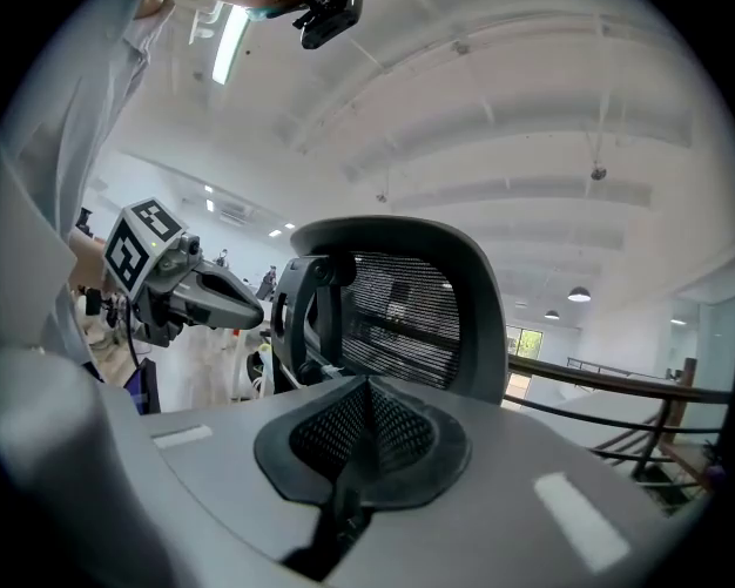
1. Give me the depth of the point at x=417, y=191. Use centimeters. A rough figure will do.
313 centimeters
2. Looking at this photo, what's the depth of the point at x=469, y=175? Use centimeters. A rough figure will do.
245 centimeters
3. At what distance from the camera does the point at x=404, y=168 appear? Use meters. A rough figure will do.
2.68 meters
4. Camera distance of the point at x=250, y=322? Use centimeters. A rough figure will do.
18 centimeters
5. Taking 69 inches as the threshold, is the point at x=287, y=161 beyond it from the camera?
yep
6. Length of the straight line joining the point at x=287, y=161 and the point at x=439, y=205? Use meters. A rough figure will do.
3.15 meters
